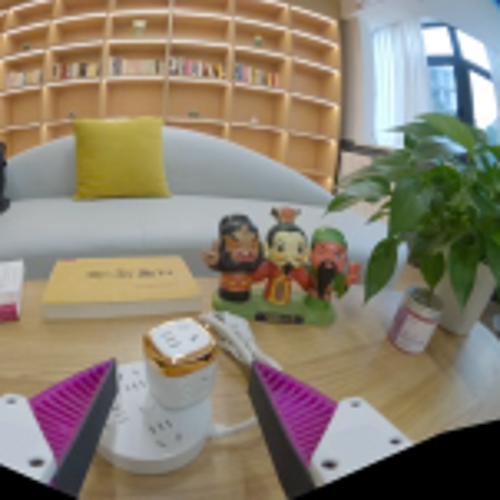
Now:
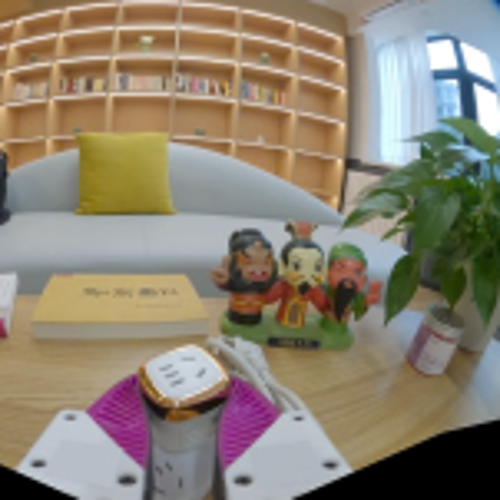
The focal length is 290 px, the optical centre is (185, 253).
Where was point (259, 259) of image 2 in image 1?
[247, 242]
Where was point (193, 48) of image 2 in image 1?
[186, 31]
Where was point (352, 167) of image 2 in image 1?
[346, 147]
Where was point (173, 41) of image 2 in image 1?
[166, 25]
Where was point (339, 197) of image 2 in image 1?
[332, 177]
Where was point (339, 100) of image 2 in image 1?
[333, 83]
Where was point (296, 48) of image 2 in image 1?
[290, 31]
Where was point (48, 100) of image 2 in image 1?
[41, 87]
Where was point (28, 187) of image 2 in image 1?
[26, 174]
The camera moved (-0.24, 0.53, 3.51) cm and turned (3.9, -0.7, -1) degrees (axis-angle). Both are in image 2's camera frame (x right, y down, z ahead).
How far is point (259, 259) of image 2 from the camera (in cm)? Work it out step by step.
Match in image 1: (247, 242)
Lens distortion: small
With the camera's turn undone = (247, 242) rotated by (-3.9, 0.7, 1) degrees = (251, 263)
Disparity in x = 251 - 259 = -8 px, too small to triangulate
Estimated depth ≈ 30.6 cm
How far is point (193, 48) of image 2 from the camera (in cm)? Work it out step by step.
Match in image 1: (186, 31)
Lens distortion: too large to triangulate
Estimated depth ≈ 222.5 cm
